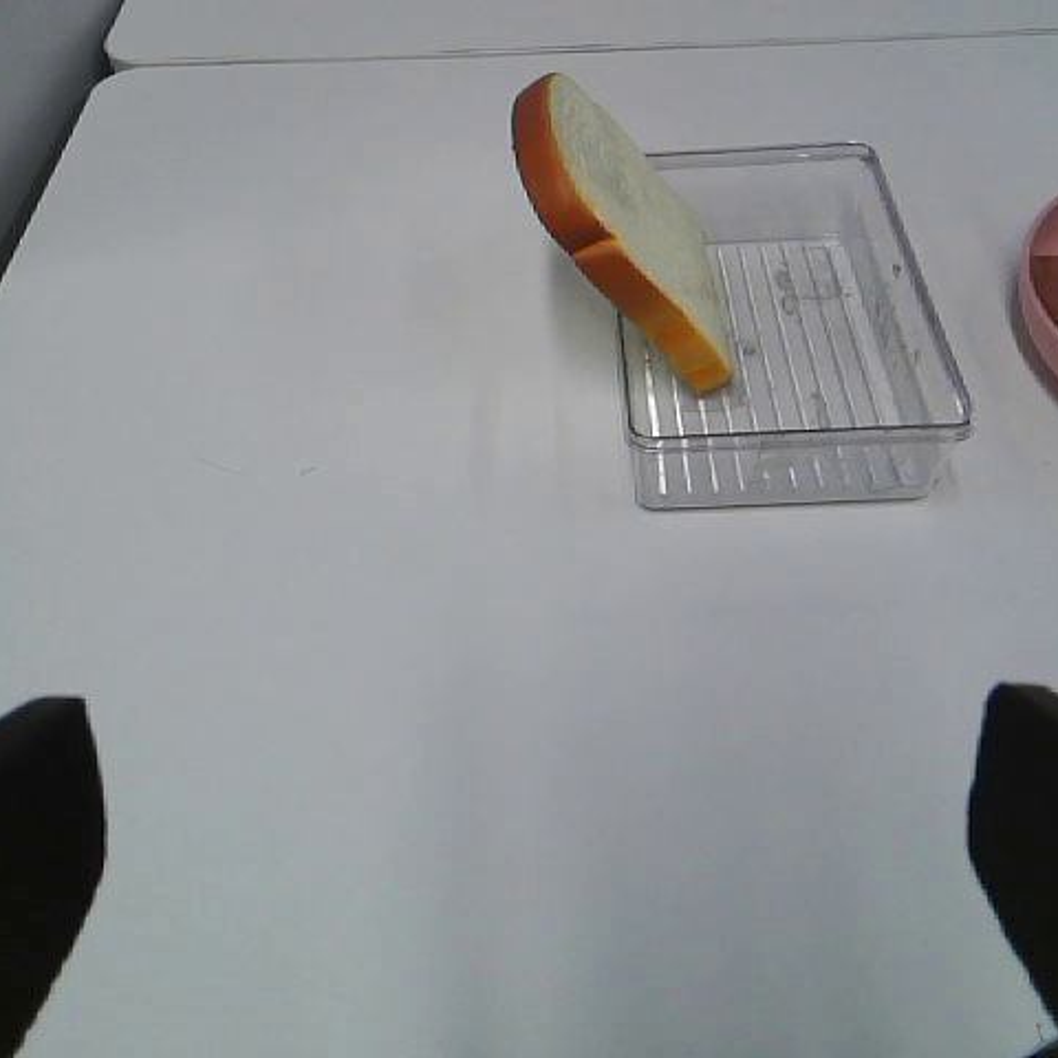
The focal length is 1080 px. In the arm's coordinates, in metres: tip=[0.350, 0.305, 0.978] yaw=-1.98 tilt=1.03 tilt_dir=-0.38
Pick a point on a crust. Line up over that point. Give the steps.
Crust: at (704, 364)
Where the gripper would land: below the image
Offset right in the image ≈ 0.069 m
Offset up in the image ≈ 0.285 m
Image right, in the arm's axes = (cos(yaw), sin(yaw)) = (cos(-1.98), sin(-1.98)) = (-0.398, -0.917)
Image up, in the arm's axes = (-sin(yaw), cos(yaw)) = (0.917, -0.398)
Move = offset right × image right + offset up × image up = 0.069 × (-0.398, -0.917) + 0.285 × (0.917, -0.398) = (0.234, -0.177) m
Goal = tip + move = (0.350, 0.305) + (0.234, -0.177) = (0.584, 0.128) m
Distance to move = √(0.234² + (-0.177)²) = 0.293 m
Already lined up (within 0.02 m)? 0.293 ≥ 0.02, so no
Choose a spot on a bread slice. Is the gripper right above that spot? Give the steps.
Bread slice: at (596, 192)
Where the gripper would land: below the image
Offset right in the image ≈ 0.021 m
Offset up in the image ≈ 0.309 m
Image right, in the arm's axes = (cos(yaw), sin(yaw)) = (cos(-1.98), sin(-1.98)) = (-0.398, -0.917)
Image up, in the arm's axes = (-sin(yaw), cos(yaw)) = (0.917, -0.398)
Move = offset right × image right + offset up × image up = 0.021 × (-0.398, -0.917) + 0.309 × (0.917, -0.398) = (0.275, -0.142) m
Goal = tip + move = (0.350, 0.305) + (0.275, -0.142) = (0.625, 0.163) m
Distance to move = √(0.275² + (-0.142)²) = 0.309 m
Lined up (within 0.02 m)? 0.309 ≥ 0.02, so no
